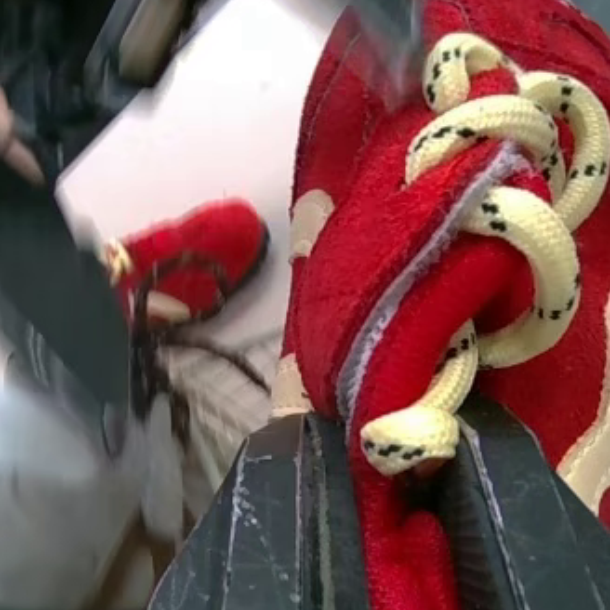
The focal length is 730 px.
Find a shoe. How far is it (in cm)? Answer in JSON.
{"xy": [224, 233], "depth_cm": 42.2}
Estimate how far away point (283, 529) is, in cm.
6.2
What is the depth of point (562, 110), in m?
0.096
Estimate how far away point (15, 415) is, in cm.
15.1
